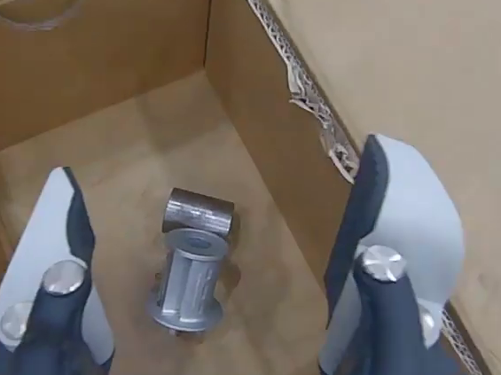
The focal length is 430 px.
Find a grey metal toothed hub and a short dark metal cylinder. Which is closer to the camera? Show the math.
Grey metal toothed hub: at (187, 290), depth ~ 27.5 cm
Short dark metal cylinder: at (199, 212), depth ~ 31.6 cm
Comparison: 27.5 < 31.6
Answer: grey metal toothed hub
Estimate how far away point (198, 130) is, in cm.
38.1
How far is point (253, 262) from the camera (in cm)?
35.0
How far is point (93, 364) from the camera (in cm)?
7.9
